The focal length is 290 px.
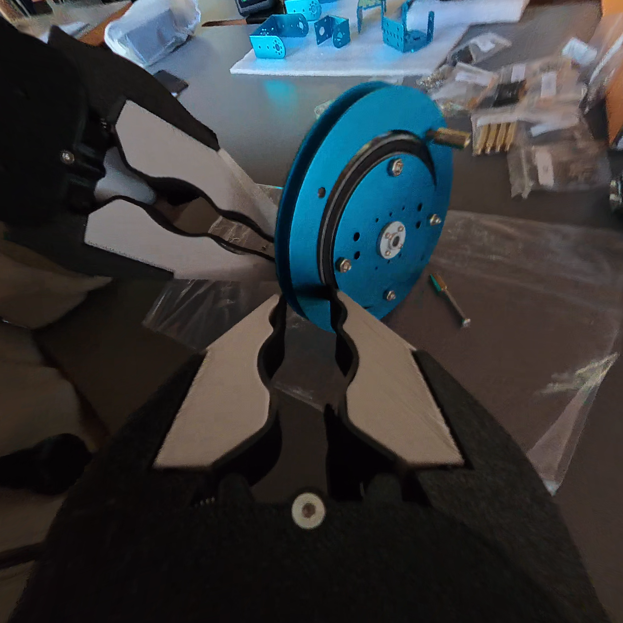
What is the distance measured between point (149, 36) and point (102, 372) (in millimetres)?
648

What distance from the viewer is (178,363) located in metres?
0.22

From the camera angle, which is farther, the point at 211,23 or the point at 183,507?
the point at 211,23

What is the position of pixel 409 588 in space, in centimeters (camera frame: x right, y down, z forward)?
(1.4, 4.1, 4.1)

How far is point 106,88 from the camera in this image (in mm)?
126

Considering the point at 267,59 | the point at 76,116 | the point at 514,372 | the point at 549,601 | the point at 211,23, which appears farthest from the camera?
the point at 211,23

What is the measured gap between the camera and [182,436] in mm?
67

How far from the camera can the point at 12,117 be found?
120 millimetres

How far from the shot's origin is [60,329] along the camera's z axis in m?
0.28

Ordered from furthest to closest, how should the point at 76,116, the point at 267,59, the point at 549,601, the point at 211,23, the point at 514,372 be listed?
the point at 211,23 > the point at 267,59 > the point at 514,372 > the point at 76,116 > the point at 549,601

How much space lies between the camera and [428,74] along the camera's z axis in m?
0.32

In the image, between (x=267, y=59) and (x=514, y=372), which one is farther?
(x=267, y=59)

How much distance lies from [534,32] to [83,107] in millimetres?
413

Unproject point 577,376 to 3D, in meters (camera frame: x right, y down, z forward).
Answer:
(0.138, 0.035, 0.150)

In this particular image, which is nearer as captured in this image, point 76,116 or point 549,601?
point 549,601

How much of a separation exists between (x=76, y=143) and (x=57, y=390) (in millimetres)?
207

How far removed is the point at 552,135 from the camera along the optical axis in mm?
234

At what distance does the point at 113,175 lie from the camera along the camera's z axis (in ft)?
0.49

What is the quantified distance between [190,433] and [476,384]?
153mm

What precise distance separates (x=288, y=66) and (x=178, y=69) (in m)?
0.25

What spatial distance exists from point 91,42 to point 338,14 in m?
0.89

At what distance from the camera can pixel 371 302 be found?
168mm

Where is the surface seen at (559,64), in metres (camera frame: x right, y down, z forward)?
(0.217, -0.213, 0.268)
